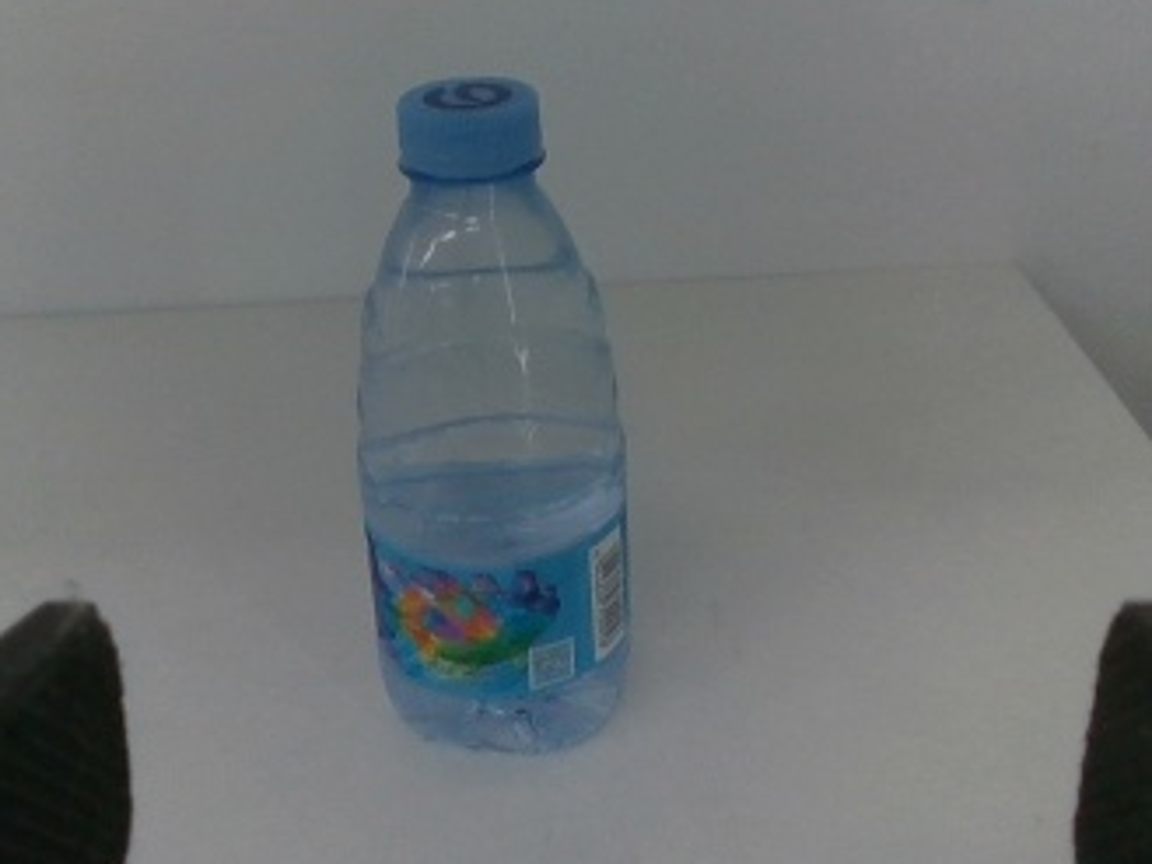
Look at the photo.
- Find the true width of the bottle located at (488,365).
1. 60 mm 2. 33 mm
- 1
